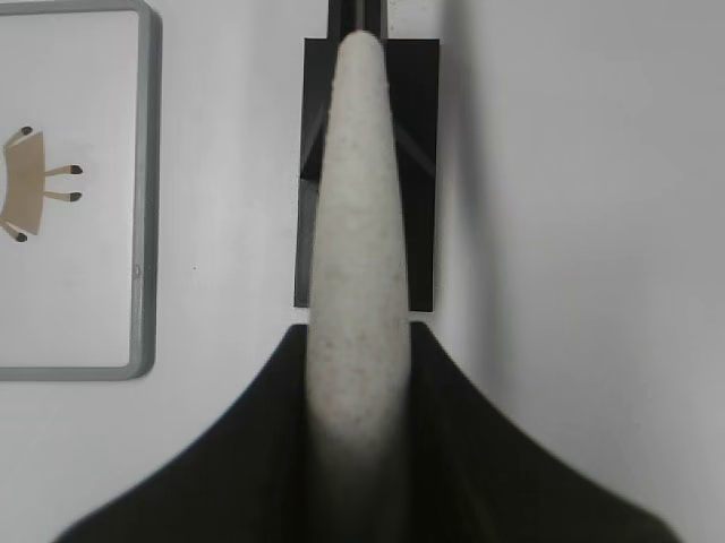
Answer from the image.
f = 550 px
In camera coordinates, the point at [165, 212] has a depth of 31 cm.
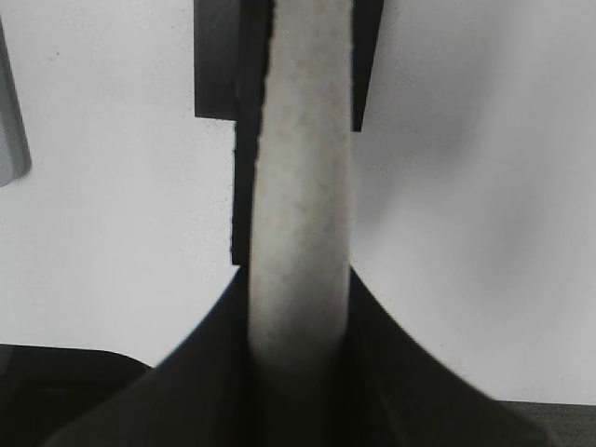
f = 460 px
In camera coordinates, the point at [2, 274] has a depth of 26 cm.
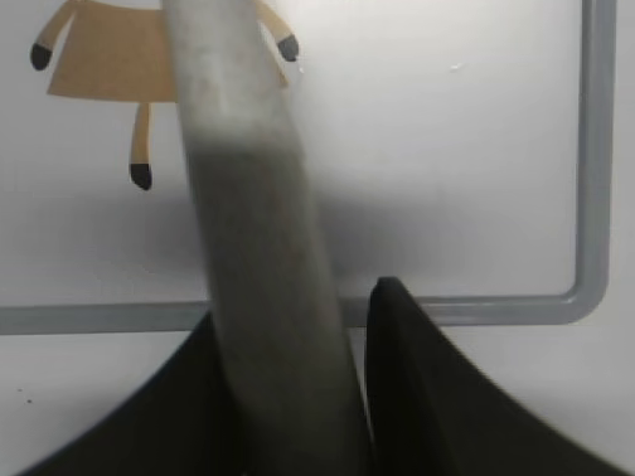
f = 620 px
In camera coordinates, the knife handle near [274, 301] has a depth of 9 cm.
